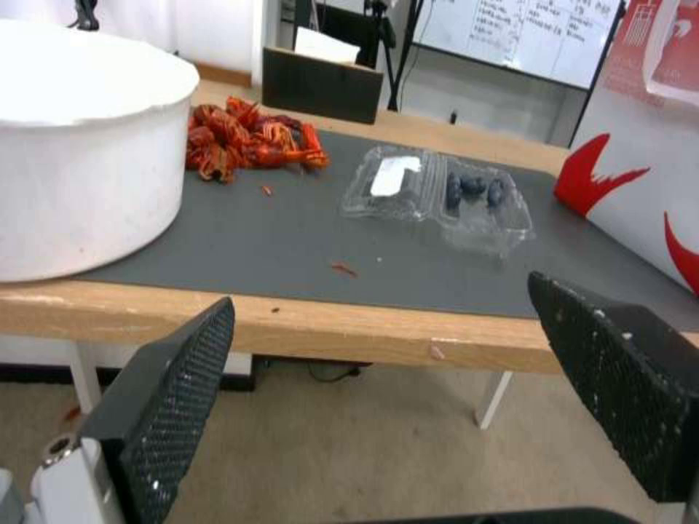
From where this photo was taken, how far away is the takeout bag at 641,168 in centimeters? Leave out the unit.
45.9
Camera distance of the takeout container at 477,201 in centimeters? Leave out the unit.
50.0
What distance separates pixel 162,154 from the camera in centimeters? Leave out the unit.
25.7
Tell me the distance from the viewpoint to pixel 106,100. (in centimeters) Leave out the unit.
35.1
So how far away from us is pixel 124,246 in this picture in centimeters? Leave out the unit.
25.4
